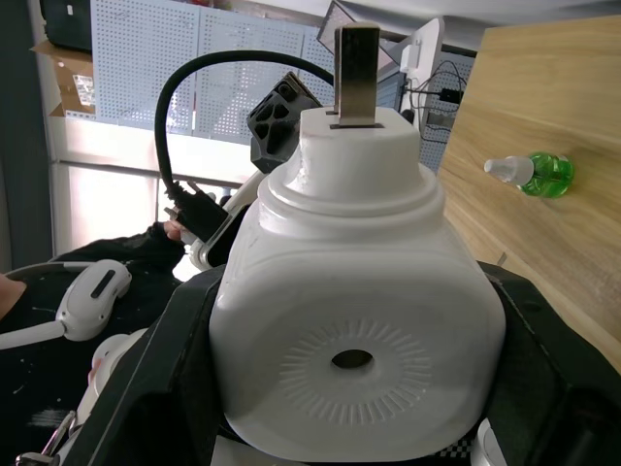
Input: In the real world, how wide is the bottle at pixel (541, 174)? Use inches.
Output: 1.6in
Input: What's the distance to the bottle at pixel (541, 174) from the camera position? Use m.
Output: 0.391m
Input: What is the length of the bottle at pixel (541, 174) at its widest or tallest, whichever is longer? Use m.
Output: 0.094m
